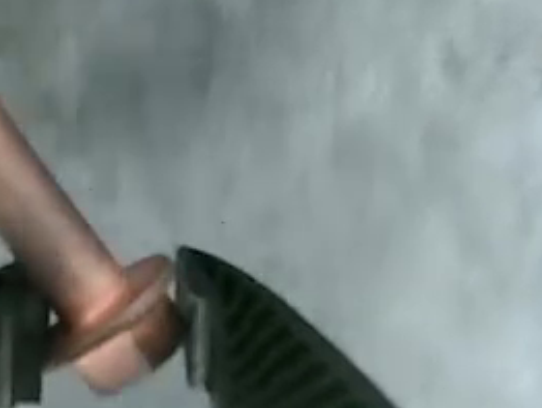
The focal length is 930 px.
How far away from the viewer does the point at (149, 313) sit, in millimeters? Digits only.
117

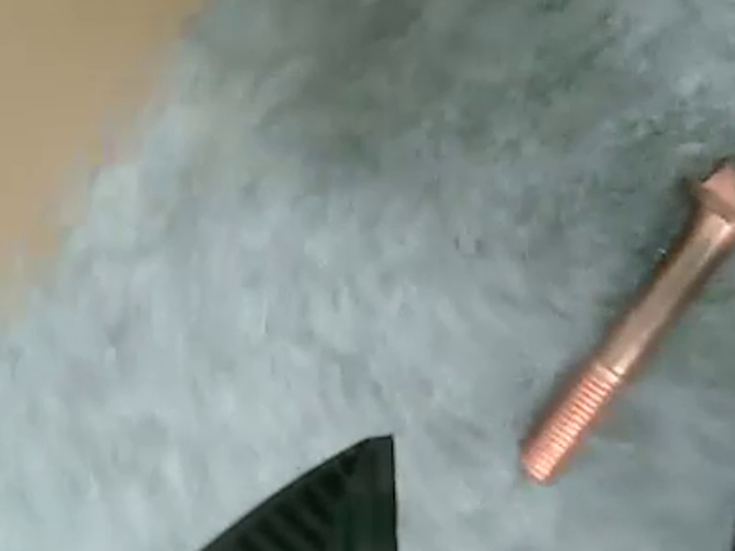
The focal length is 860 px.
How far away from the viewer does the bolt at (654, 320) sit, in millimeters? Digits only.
168

